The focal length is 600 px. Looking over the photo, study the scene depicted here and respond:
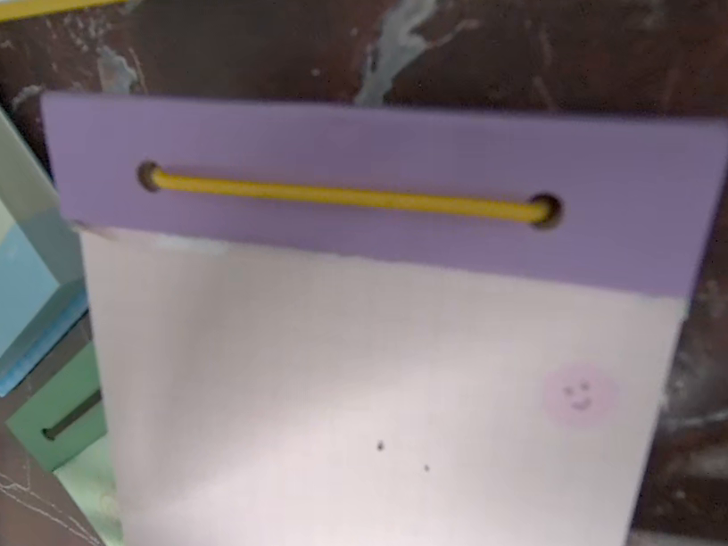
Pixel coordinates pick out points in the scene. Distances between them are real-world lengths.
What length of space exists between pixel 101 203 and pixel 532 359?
0.068m

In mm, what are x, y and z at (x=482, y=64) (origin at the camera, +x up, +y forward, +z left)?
(28, 94, -17)

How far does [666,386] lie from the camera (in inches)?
3.83

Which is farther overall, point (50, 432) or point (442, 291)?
point (50, 432)

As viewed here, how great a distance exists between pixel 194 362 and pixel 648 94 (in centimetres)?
7.7

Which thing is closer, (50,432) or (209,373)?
(209,373)

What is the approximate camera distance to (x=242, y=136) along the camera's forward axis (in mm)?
84

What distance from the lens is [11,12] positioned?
0.130 metres

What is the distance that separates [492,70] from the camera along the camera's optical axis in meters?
0.094

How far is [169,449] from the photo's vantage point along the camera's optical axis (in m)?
0.107

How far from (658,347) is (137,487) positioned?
0.093 meters

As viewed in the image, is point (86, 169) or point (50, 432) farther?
point (50, 432)

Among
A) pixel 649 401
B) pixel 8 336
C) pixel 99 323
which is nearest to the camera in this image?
pixel 649 401

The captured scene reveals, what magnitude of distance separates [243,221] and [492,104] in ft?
0.135

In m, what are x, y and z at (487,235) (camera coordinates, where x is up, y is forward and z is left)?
(0.004, 0.079, -0.015)

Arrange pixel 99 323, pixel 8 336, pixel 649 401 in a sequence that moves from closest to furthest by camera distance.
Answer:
pixel 649 401
pixel 99 323
pixel 8 336

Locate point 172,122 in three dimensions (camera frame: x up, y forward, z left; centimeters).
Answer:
(1.9, 8.6, 2.7)

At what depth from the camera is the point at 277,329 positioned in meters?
0.092

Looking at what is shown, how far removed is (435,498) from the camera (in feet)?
0.306

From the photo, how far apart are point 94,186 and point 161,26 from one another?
40 mm

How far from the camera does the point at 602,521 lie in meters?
0.088

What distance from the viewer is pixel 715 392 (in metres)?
0.094
